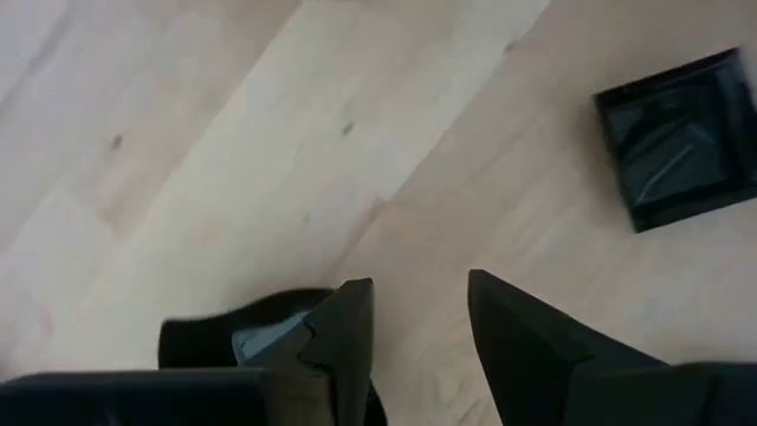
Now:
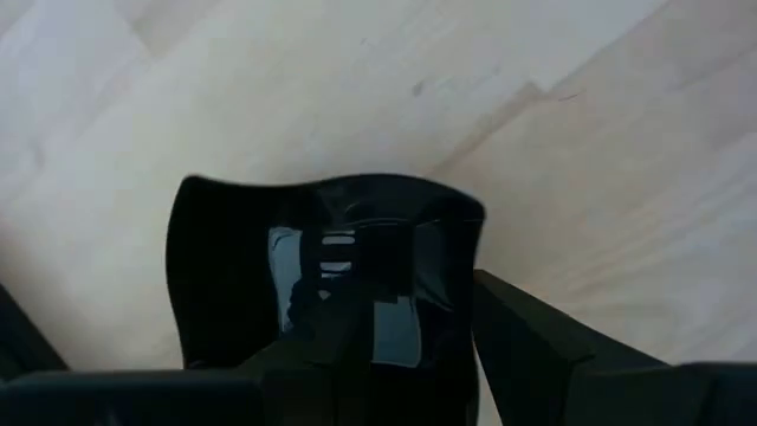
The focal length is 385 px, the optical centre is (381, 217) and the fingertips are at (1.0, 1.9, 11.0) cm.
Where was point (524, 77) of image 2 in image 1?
[373, 194]
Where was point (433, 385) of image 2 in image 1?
out of view
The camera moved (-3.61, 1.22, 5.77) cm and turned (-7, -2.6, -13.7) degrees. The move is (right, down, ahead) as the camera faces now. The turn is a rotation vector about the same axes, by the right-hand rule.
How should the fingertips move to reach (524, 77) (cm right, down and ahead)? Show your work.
Same point in image 1: (373, 194)
Lens distortion: small
Corrected for the turn = (373, 194) rotated by (7, 2.6, 13.7) degrees = (402, 147)
Parallax in x = 402 - 524 = -122 px
Pixels from centre = 402 - 381 = 21 px
Depth = (focal length × move right - pixels from centre × move ahead) / parallax = (385 × (-3.61) - 21 × 5.77) / (-122) = (-1389.85 - 121.17) / (-122) = -1511.02 / (-122) = 12.4 cm
Right of the camera = (x - centre x) × depth / focal length = (524 - 381) × 12.4 / 385 = 4.6 cm
Down from the camera = (y - centre y) × depth / focal length = (77 - 217) × 12.4 / 385 = -4.5 cm
From the fingertips = (right, down, depth) - fingertips = (4.6, -4.5, 12.4) - (1.0, 1.9, 11.0) = (3.6, -6.4, 1.4) cm
Between the fingers? no
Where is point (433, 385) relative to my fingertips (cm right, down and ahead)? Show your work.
Same point in image 1: out of view, so can't triangulate
Estimated depth ≈ 10.6 cm
Right of the camera = (x - centre x) × depth / focal length = (433 - 381) × 10.6 / 385 = 1.4 cm
Down from the camera = (y - centre y) × depth / focal length = (385 - 217) × 10.6 / 385 = 4.6 cm
From the fingertips = (right, down, depth) - fingertips = (1.4, 4.6, 10.6) - (1.0, 1.9, 11.0) = (0.4, 2.7, -0.4) cm
Between the fingers? no
